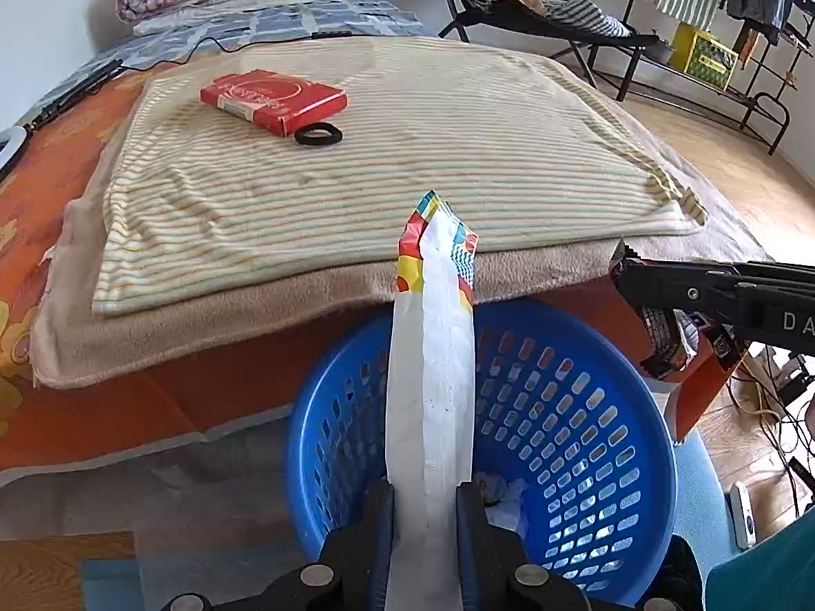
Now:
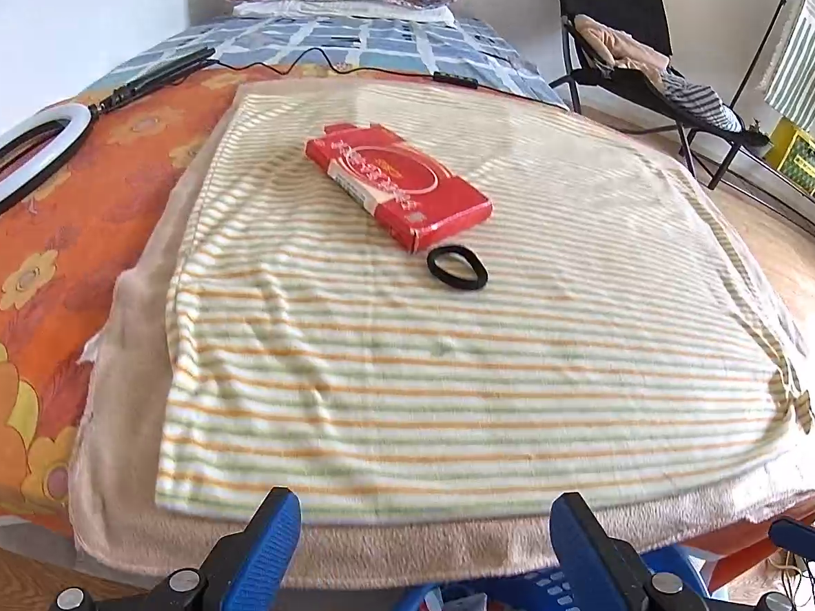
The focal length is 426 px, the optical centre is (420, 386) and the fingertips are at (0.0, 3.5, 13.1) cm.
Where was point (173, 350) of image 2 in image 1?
[108, 225]
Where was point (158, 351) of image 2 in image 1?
[98, 234]
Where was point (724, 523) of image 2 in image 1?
[604, 271]
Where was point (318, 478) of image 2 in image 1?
[211, 263]
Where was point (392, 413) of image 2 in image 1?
[268, 220]
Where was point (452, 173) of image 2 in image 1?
[313, 83]
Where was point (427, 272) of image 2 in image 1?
[295, 143]
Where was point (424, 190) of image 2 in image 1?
[290, 95]
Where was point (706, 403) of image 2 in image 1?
[566, 192]
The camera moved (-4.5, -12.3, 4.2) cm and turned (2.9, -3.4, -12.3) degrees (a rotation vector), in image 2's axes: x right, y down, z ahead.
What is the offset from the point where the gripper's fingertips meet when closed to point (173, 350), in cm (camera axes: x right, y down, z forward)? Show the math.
Match in image 1: (108, 225)
Lens distortion: too large to triangulate
Depth by eye: about 19.4 cm
Right of the camera: about -12.9 cm
Down from the camera: about -1.9 cm
From the fingertips = (right, down, depth) - fingertips = (-12.9, -1.9, 19.4) - (0.0, 3.5, 13.1) = (-12.9, -5.4, 6.3) cm
Would the fingertips close on that exact spot? no
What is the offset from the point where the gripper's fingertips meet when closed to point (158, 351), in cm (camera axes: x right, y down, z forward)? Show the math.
Match in image 1: (98, 234)
Lens distortion: too large to triangulate
Depth by eye: about 20.1 cm
Right of the camera: about -14.4 cm
Down from the camera: about -1.9 cm
From the fingertips = (right, down, depth) - fingertips = (-14.4, -1.9, 20.1) - (0.0, 3.5, 13.1) = (-14.4, -5.4, 7.0) cm
Would the fingertips close on that exact spot? no
